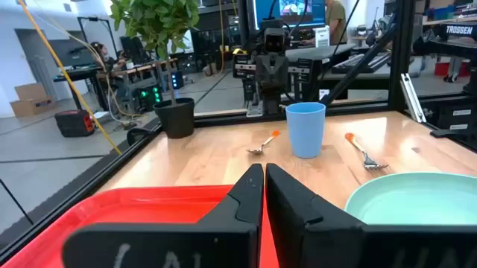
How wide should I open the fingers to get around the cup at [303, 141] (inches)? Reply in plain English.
From the image, the width of the cup at [303, 141] is estimated at 3in.
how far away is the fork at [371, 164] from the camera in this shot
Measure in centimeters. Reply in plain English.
The fork at [371, 164] is at a depth of 44cm.
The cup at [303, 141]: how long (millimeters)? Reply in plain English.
The longest side of the cup at [303, 141] is approximately 121mm.
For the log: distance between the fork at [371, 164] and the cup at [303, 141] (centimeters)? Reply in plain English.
The estimated distance from the cup at [303, 141] to the fork at [371, 164] is 13cm.
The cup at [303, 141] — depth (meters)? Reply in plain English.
The cup at [303, 141] is at a depth of 0.49m.
